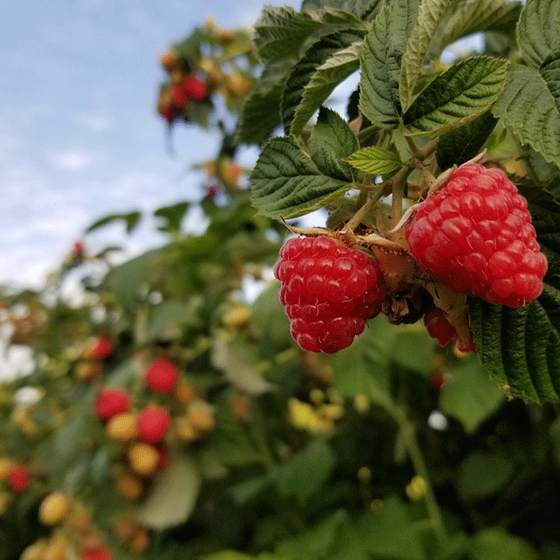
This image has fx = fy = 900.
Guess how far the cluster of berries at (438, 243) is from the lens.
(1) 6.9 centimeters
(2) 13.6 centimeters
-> (2) 13.6 centimeters
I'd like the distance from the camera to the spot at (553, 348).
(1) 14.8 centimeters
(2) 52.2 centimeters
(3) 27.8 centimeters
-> (1) 14.8 centimeters
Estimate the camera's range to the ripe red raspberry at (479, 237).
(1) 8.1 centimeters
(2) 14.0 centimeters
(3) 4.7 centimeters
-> (2) 14.0 centimeters
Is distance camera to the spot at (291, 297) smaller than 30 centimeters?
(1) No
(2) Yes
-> (2) Yes
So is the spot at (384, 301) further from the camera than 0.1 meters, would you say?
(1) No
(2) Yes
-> (2) Yes
